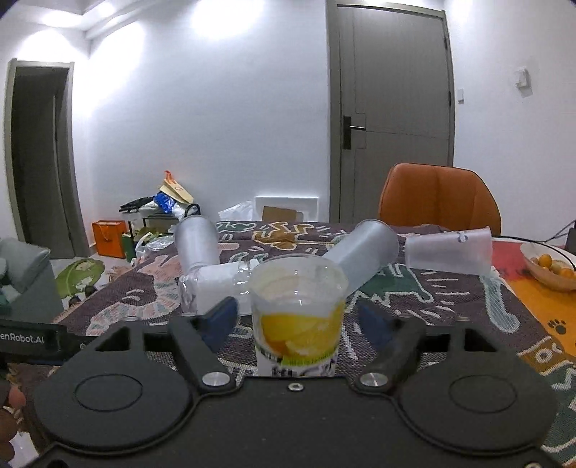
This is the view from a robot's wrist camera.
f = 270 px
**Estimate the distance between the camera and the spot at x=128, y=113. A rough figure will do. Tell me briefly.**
The camera is 1.8 metres from the spot at x=128, y=113.

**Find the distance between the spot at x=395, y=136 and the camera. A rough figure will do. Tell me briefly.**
Roughly 1.6 metres from the viewpoint.

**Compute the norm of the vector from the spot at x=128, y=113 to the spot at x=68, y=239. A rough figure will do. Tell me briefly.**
About 1.4 metres.

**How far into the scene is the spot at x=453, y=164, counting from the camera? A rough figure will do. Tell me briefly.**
Approximately 1.5 metres.

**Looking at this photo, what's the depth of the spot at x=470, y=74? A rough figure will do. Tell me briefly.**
Close to 1.1 metres.

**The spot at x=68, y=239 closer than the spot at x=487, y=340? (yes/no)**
No.

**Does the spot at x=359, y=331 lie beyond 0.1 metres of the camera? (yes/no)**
Yes.

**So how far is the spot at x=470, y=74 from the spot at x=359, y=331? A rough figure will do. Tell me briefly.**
It's about 1.7 metres.

